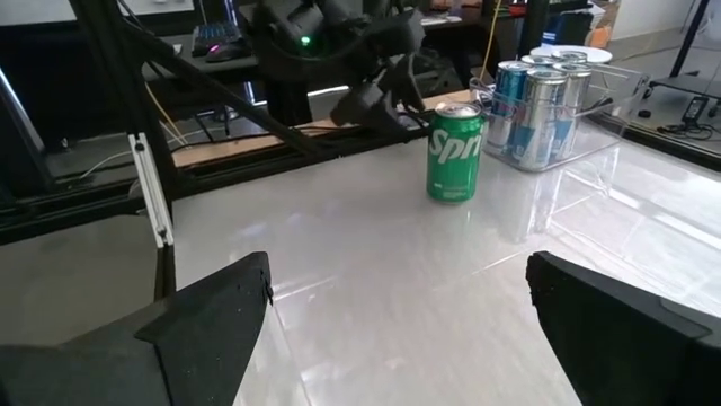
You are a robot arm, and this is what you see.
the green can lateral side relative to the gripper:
Right
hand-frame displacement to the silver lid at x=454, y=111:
Right by 9.0 cm, then up by 0.7 cm, then forward by 34.3 cm
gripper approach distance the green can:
33.3 cm
